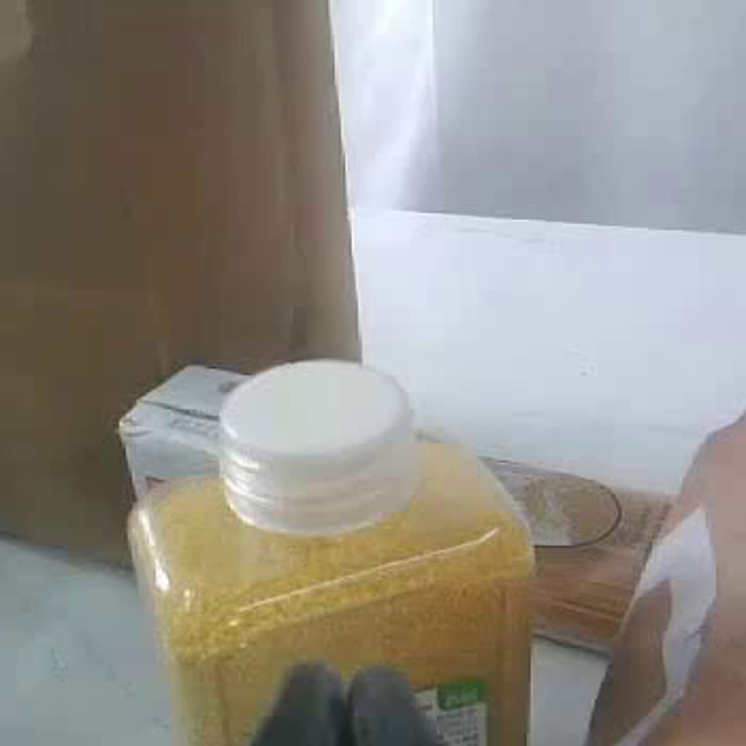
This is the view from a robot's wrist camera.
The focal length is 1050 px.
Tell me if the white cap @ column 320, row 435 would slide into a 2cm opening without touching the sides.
no

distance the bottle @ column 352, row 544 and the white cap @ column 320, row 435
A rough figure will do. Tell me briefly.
Roughly 2cm.

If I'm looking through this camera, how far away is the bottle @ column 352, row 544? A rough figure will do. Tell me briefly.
21cm.

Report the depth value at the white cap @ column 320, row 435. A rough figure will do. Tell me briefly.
Looks like 21cm.

